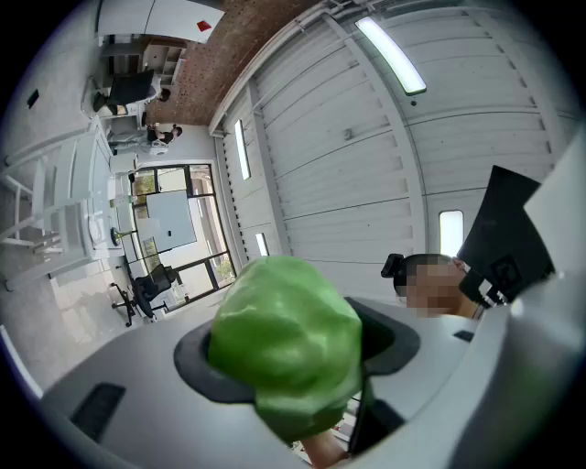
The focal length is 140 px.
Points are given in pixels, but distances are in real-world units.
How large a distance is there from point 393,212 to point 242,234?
3427 mm

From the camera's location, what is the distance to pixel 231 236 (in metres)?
3.62

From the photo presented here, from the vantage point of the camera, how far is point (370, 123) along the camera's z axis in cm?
116.3

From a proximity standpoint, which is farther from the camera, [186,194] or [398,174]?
[186,194]

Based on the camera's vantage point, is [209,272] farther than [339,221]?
Yes

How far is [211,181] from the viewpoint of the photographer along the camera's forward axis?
11.388ft

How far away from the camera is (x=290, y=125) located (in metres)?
1.81

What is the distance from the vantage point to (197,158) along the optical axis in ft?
9.68

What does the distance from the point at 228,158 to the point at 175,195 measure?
172.4 centimetres

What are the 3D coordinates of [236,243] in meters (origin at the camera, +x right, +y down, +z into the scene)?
(-1.600, 0.274, 3.618)

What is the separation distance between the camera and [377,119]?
3.610 ft

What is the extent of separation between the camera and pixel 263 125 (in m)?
2.14

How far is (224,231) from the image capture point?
3.64m

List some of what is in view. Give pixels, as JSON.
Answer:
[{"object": "vegetable", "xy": [286, 346]}]

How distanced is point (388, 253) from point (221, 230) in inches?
154.43

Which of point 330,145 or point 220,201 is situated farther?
point 220,201

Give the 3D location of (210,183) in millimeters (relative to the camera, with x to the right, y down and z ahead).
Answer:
(-2412, -1411, 3453)

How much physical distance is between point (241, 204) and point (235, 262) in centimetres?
164.8
